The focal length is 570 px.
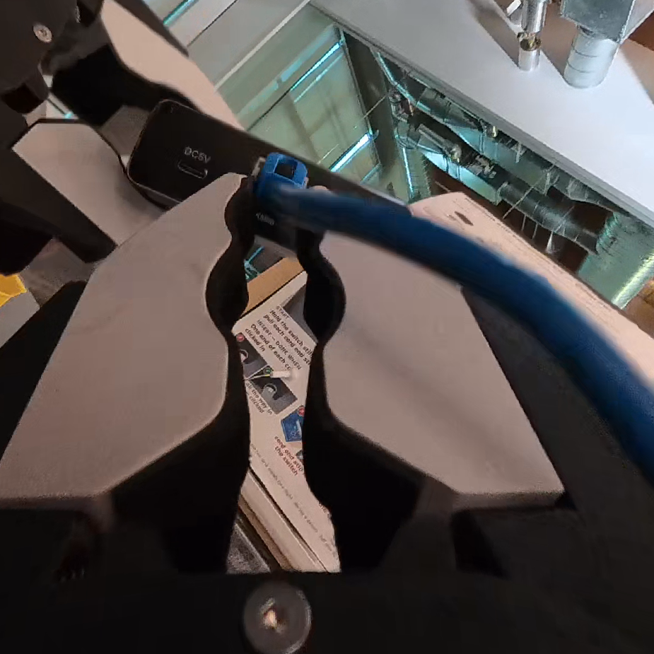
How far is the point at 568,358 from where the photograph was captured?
0.07m

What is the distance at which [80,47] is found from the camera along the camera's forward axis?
17.2cm

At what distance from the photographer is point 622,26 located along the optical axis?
230.6cm

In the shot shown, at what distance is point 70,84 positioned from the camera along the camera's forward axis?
7.31 inches

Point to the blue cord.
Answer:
(561, 337)

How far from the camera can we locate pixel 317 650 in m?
0.06

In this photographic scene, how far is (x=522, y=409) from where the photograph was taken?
79mm

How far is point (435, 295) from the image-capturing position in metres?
0.10

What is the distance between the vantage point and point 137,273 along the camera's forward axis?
9.6 centimetres
